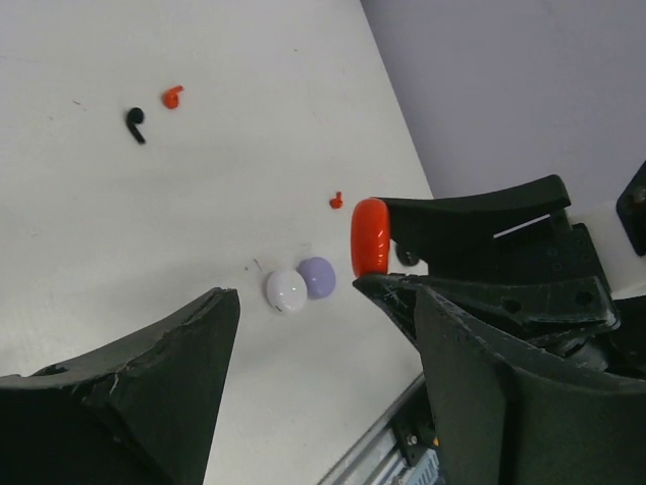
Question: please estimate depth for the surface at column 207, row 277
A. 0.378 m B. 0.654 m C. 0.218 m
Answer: A. 0.378 m

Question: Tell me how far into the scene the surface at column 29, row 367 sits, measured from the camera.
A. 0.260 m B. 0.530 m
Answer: A. 0.260 m

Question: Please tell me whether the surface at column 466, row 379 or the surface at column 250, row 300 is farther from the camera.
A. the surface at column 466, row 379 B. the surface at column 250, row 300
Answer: B. the surface at column 250, row 300

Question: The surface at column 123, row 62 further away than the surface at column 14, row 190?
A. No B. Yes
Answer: B. Yes

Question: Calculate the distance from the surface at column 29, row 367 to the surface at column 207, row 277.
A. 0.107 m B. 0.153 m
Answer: B. 0.153 m

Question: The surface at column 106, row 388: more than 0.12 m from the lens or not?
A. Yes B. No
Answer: B. No

